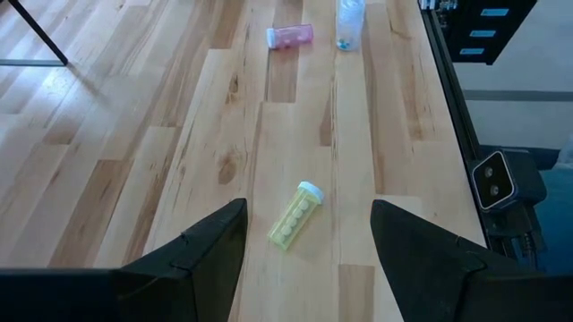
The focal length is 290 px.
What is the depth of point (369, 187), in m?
0.294
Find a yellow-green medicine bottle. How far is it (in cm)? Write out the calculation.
Position in the image: (307, 199)
Endpoints: (276, 244), (315, 186)
Size in the image = √((315 − 276)² + (244 − 186)²) = 70 px
True size ≈ 6.5 cm
Distance = focal length × true size ÷ size in the image = 290 × 6.5 ÷ 70 = 26.9 cm
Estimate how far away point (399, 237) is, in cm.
8.5
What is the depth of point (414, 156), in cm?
31.1
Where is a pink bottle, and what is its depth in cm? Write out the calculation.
Position in the image: (285, 37)
Endpoints: (267, 39), (313, 33)
Size in the image = √((313 − 267)² + (39 − 33)²) = 46 px
True size ≈ 6.5 cm
Distance = focal length × true size ÷ size in the image = 290 × 6.5 ÷ 46 = 41.0 cm
